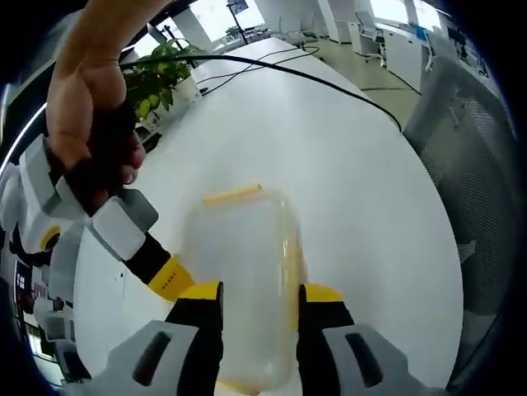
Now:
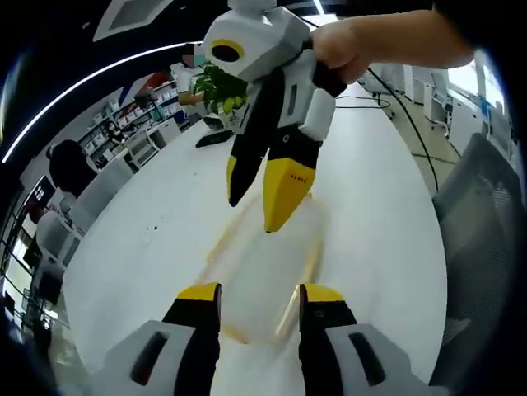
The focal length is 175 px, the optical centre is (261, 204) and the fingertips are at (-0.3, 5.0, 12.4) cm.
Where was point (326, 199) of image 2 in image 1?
[278, 182]
